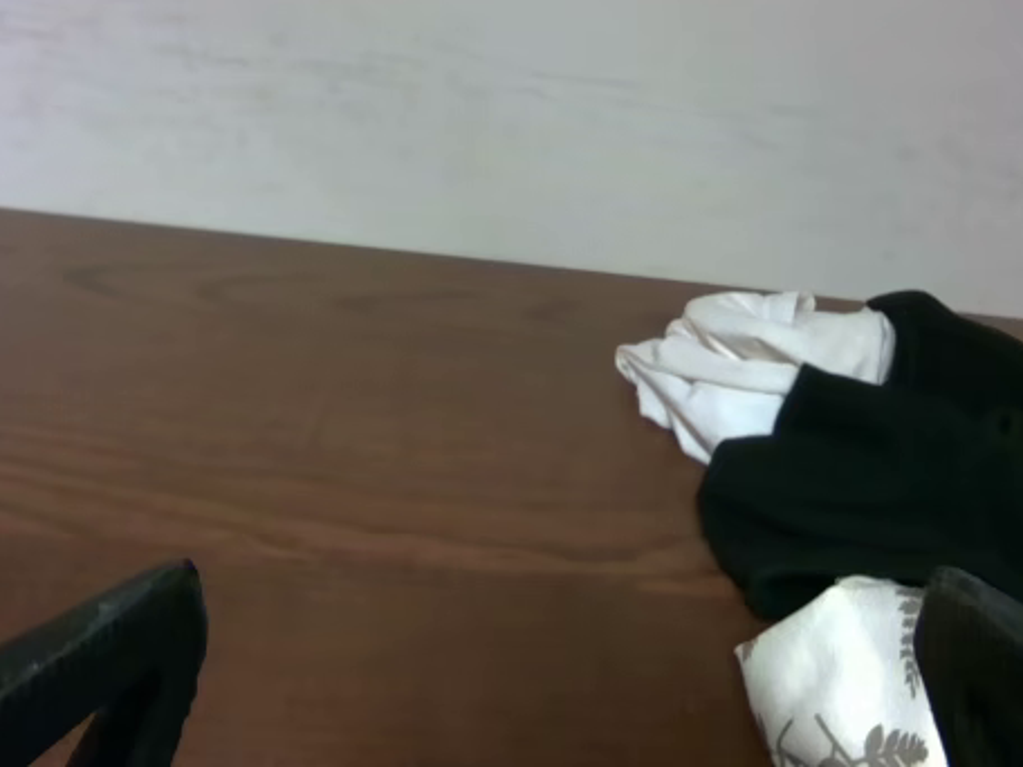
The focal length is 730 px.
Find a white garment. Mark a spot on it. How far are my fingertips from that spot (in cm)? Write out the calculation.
Where the fingertips would meet: at (557, 626), depth ≈ 9.5 cm
White garment: at (712, 373), depth ≈ 39.8 cm
Ahead = object depth − fingertip depth = 39.8 − 9.5 = 30.3 cm
Right of the fingertips ≈ 8.4 cm
Down from the fingertips ≈ -2.7 cm
Straight-line distance = √(ahead² + right² + down²) = √(30.3² + 8.4² + (-2.7)²) = 31.6 cm
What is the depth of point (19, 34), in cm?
53.1
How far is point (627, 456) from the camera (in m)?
0.406
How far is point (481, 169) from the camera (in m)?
0.573
